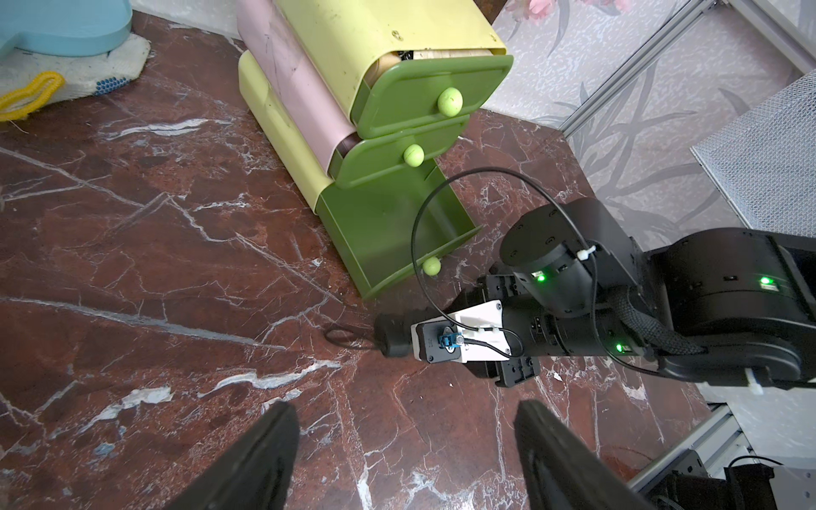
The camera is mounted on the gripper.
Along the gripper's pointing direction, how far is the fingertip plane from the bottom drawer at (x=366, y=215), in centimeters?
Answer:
31.6cm
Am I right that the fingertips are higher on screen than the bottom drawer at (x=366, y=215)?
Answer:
no
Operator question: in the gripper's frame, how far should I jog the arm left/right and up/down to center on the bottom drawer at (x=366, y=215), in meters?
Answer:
0.055m to the left / 0.047m down
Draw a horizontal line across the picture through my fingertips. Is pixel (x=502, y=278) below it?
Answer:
no
